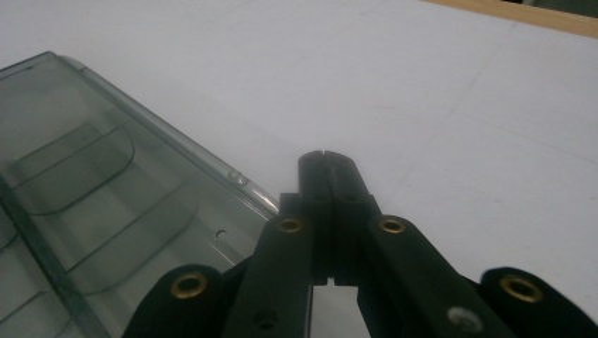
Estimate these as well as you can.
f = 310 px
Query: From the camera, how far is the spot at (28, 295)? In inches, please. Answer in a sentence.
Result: Relative to the camera, the spot at (28, 295) sits at a depth of 4.5 inches.
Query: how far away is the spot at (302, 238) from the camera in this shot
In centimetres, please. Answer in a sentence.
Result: The estimated depth of the spot at (302, 238) from the camera is 6.8 centimetres.
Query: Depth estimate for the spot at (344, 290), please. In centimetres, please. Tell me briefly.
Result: The spot at (344, 290) is at a depth of 11.9 centimetres.
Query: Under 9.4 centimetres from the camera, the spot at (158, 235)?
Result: no
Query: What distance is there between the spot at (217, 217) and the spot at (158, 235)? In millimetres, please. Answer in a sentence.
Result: The segment joining the spot at (217, 217) and the spot at (158, 235) has a length of 28 millimetres.
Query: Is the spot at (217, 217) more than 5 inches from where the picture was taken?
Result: yes
